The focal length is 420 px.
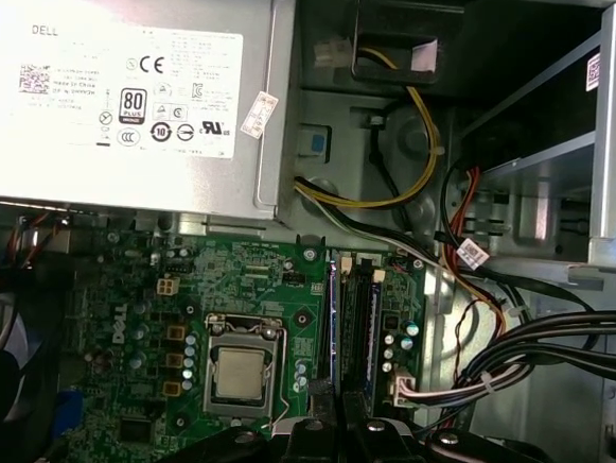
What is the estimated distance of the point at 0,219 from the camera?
21.9 centimetres

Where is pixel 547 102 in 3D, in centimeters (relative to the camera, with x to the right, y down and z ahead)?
(10.5, -5.6, 18.1)

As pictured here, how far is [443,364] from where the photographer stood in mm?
287

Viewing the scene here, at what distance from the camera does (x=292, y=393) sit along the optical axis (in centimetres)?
27.8

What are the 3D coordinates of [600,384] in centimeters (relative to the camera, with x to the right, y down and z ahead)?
(21.0, 11.0, 29.7)

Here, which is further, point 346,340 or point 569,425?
point 569,425

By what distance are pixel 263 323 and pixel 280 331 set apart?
1.2cm

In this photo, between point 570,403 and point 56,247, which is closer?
point 56,247

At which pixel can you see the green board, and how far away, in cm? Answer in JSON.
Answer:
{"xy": [154, 291], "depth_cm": 27.5}

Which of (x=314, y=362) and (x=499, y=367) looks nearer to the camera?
(x=499, y=367)

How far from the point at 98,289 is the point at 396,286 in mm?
199

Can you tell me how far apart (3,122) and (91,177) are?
35 mm

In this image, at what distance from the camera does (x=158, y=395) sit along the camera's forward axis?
0.28 m

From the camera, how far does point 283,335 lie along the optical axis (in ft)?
0.91

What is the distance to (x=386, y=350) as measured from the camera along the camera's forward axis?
0.27 m

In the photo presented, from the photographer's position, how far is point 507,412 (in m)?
0.30

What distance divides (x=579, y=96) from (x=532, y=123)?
3.7cm

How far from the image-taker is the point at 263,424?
0.903ft
